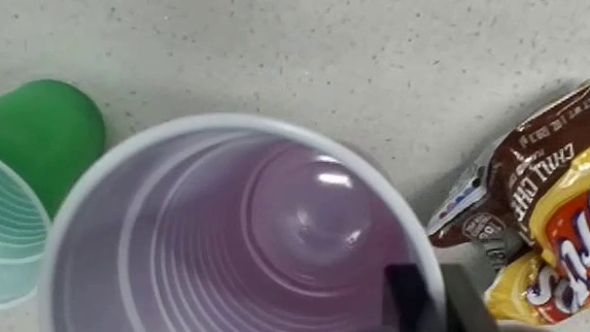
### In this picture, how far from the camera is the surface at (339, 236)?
26.7 cm

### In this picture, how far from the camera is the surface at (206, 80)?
42.8 cm

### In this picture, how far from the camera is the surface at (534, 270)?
40.8 cm

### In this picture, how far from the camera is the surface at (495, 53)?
39.8 cm

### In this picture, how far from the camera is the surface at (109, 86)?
43.7 cm

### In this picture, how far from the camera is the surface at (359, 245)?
26.6 cm

